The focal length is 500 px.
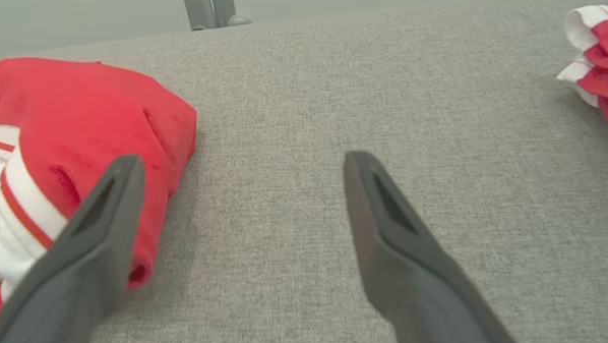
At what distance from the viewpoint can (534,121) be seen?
0.892 feet

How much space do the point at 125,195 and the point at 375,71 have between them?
252mm

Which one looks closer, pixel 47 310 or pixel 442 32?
pixel 47 310

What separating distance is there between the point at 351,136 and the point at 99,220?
0.650 feet

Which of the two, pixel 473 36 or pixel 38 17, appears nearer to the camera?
pixel 473 36

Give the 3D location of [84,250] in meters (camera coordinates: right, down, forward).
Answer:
(-0.035, 0.013, 0.079)

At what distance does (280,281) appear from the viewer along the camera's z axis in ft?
0.685

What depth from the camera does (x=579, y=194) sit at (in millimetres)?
234

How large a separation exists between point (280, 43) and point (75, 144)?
8.91 inches

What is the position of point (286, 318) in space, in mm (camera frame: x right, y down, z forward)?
(-7, 55, 198)

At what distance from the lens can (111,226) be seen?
3.30 inches

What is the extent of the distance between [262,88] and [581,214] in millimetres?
181

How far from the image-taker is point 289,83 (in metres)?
0.321

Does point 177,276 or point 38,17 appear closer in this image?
point 177,276

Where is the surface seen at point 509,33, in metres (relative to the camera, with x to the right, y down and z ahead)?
(0.136, -0.093, 0.352)

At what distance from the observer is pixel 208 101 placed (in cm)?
31.3

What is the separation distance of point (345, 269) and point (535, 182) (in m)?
0.096

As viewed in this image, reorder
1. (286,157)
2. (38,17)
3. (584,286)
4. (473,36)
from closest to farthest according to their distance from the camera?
(584,286) → (286,157) → (473,36) → (38,17)

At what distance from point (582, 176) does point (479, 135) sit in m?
0.047

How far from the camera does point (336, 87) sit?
0.311 m

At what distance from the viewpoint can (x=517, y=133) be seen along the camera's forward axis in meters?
0.265

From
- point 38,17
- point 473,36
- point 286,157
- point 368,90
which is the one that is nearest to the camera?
point 286,157

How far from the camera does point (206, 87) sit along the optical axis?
1.072 feet
